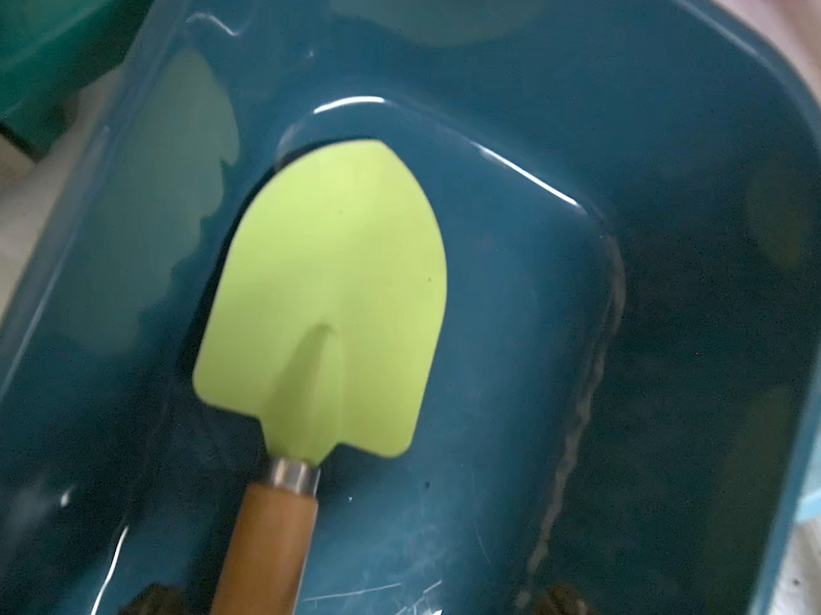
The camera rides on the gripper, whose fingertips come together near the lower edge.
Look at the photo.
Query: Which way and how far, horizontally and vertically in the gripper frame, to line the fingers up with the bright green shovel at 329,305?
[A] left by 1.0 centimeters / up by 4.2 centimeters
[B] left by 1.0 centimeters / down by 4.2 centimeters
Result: [A] left by 1.0 centimeters / up by 4.2 centimeters
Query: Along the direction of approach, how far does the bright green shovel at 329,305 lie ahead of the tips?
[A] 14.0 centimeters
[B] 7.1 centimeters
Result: [B] 7.1 centimeters
